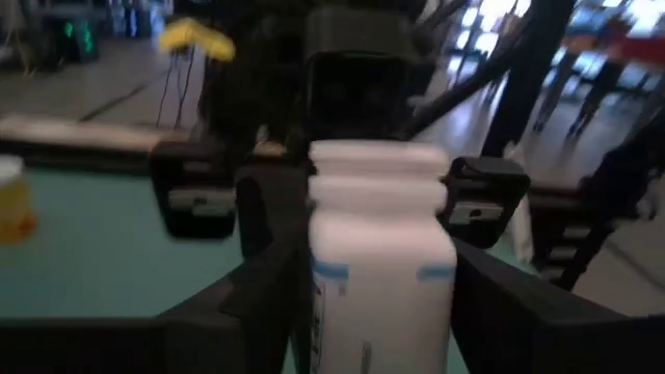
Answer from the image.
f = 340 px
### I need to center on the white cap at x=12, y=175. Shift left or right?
left

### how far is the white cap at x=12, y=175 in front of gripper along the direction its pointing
around 19.1 cm

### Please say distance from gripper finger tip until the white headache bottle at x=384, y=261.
around 3.5 cm

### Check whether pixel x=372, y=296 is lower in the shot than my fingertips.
yes

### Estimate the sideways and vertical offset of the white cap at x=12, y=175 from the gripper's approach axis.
left 30.4 cm, down 3.5 cm

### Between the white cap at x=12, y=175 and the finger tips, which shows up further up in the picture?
the white cap at x=12, y=175

